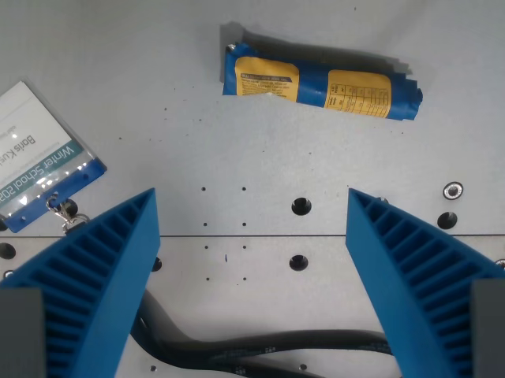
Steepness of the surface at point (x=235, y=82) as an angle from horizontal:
28 deg
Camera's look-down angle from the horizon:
65 deg
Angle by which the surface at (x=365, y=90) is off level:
32 deg
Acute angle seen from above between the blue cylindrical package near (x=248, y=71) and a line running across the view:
8 deg
